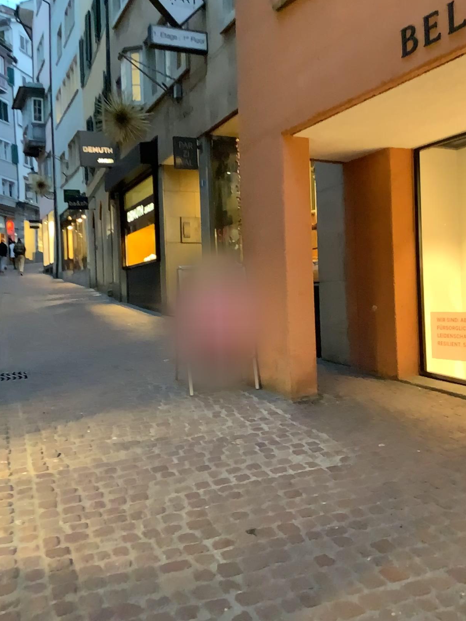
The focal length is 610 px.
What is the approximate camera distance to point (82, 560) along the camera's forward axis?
8.29 ft

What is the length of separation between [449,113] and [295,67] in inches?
50.7

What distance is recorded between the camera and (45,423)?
4.42 m

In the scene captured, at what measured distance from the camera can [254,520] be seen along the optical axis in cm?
286

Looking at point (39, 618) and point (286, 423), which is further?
point (286, 423)

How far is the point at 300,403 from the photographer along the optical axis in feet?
16.0

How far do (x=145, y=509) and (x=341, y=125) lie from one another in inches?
124

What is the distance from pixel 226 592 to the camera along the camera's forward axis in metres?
2.29

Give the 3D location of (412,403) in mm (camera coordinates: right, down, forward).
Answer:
(1379, 711, 4703)

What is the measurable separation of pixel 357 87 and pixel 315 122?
0.52 meters

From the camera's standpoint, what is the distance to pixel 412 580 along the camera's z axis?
2359 mm

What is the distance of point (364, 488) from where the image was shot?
125 inches

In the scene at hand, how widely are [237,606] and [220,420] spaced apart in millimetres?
2277

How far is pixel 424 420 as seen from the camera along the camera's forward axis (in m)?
4.28

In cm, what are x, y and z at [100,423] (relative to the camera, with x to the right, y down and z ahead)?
(-96, 81, 442)

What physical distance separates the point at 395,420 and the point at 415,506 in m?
1.36

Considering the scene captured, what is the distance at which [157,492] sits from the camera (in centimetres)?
319

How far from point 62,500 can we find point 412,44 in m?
3.26

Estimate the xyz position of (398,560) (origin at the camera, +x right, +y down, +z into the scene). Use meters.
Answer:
(0.67, 1.01, 2.50)
